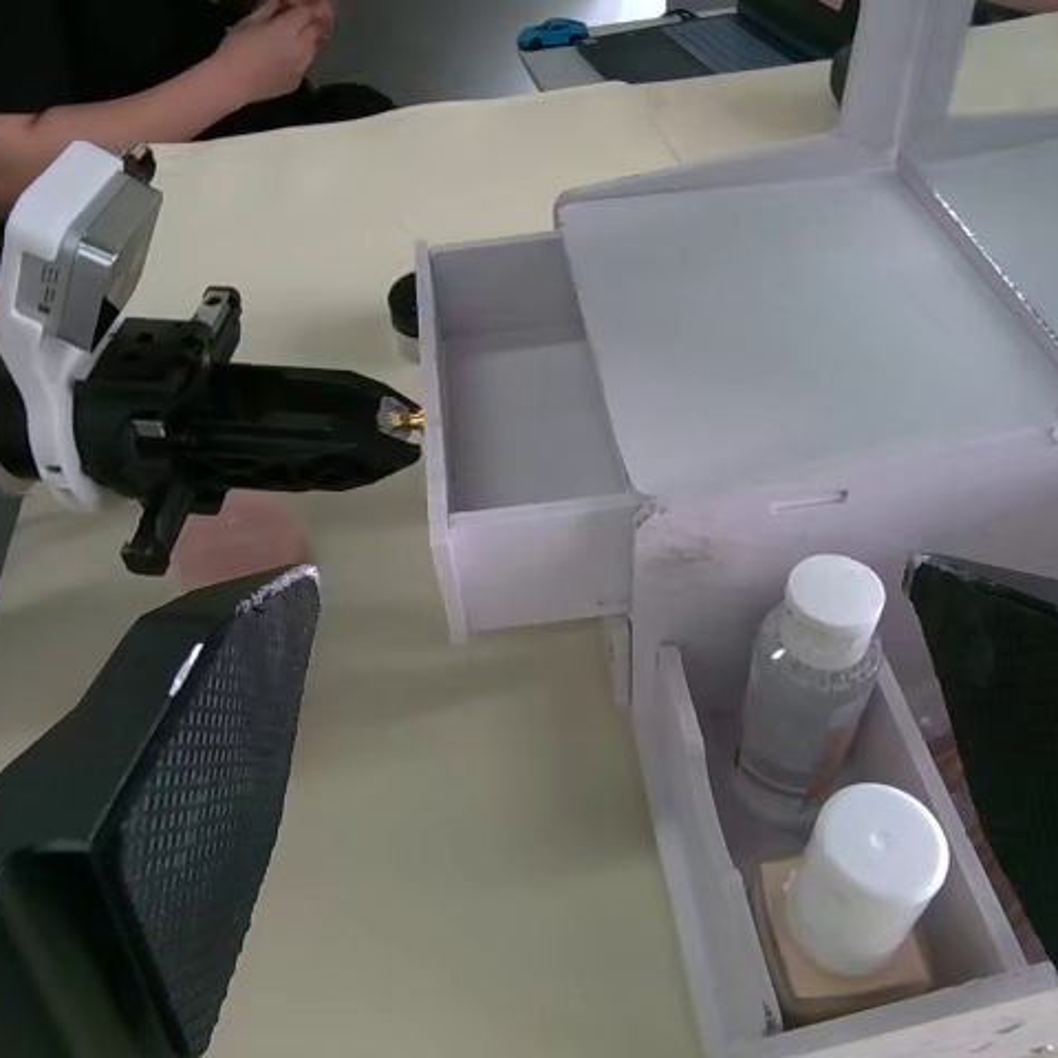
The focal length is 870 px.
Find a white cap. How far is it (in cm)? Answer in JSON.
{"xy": [834, 596], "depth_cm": 20.7}
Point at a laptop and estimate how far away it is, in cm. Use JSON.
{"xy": [668, 45], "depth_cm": 103.8}
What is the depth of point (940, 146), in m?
0.327
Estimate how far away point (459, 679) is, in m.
0.330
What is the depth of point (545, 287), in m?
0.333
